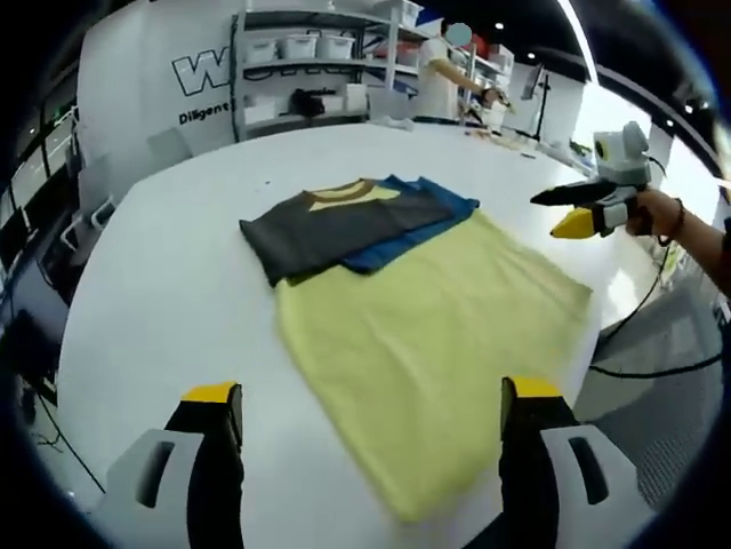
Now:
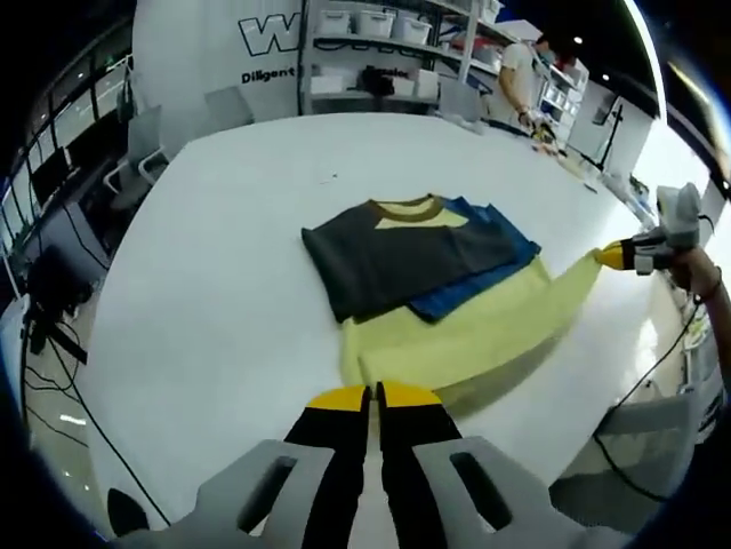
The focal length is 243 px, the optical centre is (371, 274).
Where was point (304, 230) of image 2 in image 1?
[241, 221]
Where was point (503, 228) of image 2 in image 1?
[435, 192]
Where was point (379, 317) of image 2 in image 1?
[314, 277]
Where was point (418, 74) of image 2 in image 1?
[346, 89]
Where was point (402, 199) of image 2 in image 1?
[334, 186]
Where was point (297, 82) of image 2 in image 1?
[232, 116]
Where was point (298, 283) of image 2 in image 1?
[236, 266]
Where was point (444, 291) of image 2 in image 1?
[377, 248]
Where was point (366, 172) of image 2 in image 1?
[297, 173]
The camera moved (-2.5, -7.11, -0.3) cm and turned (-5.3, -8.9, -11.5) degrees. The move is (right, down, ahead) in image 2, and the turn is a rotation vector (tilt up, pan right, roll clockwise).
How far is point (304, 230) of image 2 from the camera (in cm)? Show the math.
In image 1: (241, 221)
Lens distortion: too large to triangulate
Estimated depth ≈ 31.5 cm
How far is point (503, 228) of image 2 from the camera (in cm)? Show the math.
In image 1: (435, 192)
Lens distortion: too large to triangulate
Estimated depth ≈ 37.9 cm
